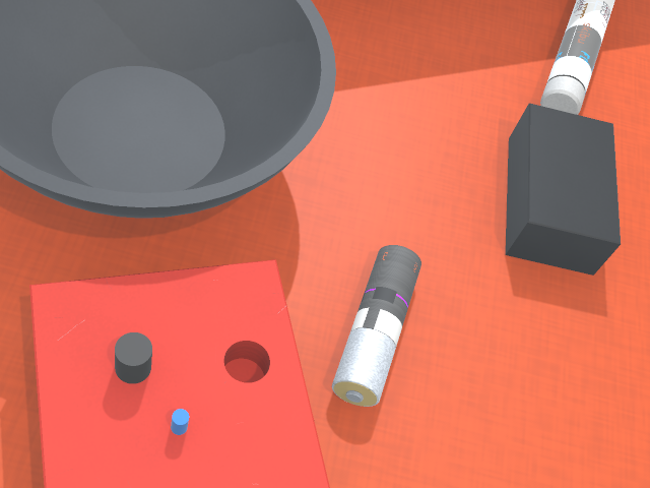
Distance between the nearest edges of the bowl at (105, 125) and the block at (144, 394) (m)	0.015 m
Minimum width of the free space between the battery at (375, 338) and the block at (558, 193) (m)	0.035 m
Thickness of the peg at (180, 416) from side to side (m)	0.004 m
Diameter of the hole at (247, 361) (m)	0.012 m
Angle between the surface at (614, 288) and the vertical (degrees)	90 deg
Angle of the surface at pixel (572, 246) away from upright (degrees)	0 deg
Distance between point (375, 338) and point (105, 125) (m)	0.113 m
